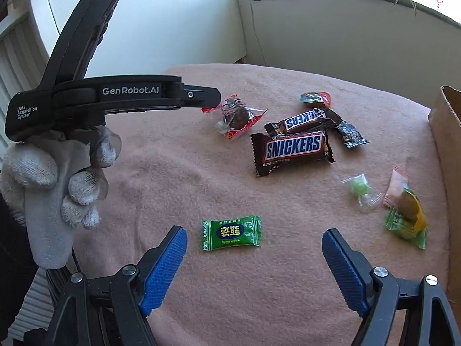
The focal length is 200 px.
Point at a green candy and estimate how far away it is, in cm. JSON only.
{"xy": [243, 231], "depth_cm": 15.1}
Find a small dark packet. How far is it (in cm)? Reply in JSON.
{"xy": [292, 149], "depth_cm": 17.8}
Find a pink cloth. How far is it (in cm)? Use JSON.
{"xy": [261, 320], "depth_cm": 11.2}
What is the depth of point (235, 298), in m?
0.125
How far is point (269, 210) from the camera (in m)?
0.166
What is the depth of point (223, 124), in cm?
23.7
